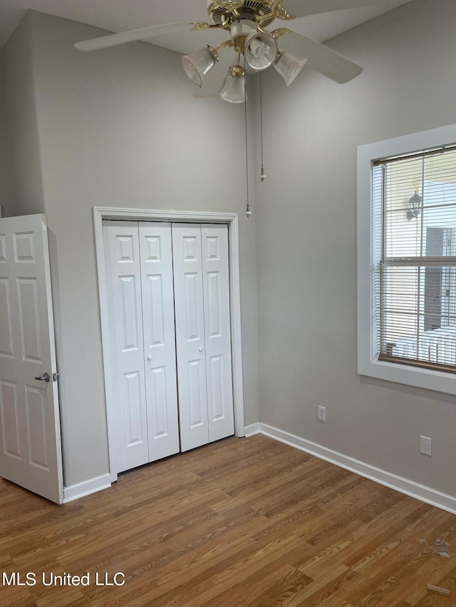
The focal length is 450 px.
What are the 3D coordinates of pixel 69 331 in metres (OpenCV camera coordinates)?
(-1.07, 0.19, 3.03)

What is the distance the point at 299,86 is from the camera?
3.48 meters

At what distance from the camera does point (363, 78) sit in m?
3.04

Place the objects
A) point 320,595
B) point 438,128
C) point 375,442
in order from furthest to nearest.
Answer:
point 375,442, point 438,128, point 320,595

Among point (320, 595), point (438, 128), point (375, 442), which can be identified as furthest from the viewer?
point (375, 442)

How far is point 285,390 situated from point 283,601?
192 centimetres

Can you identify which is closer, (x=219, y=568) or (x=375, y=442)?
(x=219, y=568)

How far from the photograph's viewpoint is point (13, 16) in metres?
2.82

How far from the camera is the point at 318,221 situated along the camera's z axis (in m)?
3.45

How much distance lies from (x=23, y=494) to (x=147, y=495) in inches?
35.1

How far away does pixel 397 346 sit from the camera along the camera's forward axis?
3.06 m

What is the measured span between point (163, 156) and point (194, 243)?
715 millimetres

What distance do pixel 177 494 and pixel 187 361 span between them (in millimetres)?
1043

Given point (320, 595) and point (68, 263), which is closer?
point (320, 595)

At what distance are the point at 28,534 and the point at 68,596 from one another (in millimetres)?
658

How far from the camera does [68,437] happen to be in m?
3.05

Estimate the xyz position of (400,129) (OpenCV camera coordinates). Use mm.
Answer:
(1104, -1120, 2871)

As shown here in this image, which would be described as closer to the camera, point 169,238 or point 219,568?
point 219,568

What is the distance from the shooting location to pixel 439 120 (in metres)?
2.67

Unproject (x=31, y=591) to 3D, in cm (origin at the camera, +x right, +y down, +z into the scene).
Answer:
(-97, 142, 220)

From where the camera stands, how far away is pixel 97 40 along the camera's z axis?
63.2 inches

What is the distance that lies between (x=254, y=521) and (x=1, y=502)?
5.65ft

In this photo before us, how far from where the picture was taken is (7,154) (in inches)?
132
